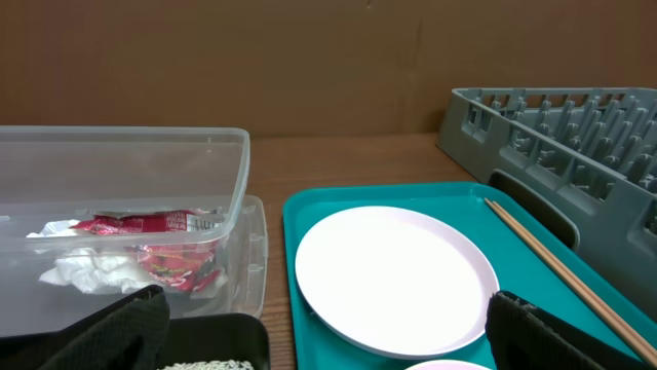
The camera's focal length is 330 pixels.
- Give the depth of the spot at (x=554, y=116) relative to the camera.
- 24.3 inches
- Tell me the distance from the camera to the spot at (x=423, y=35).
- 22.7 inches
- which is deeper the spot at (x=640, y=111) or the spot at (x=253, y=160)
- the spot at (x=640, y=111)
- distance camera the spot at (x=437, y=22)
- 22.5 inches
